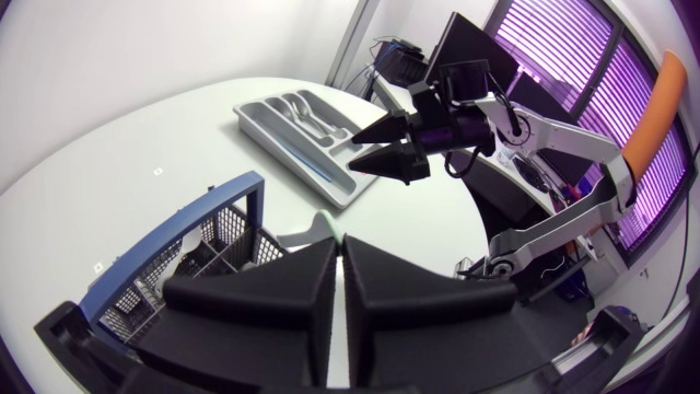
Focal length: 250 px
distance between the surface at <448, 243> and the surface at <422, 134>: 365 millimeters
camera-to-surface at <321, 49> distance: 1140 millimeters
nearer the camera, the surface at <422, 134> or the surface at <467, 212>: The surface at <422, 134>
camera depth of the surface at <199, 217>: 158 millimeters
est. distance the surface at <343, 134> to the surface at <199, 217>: 532 millimeters
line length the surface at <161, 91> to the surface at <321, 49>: 829 millimeters
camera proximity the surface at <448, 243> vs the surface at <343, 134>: The surface at <448, 243>
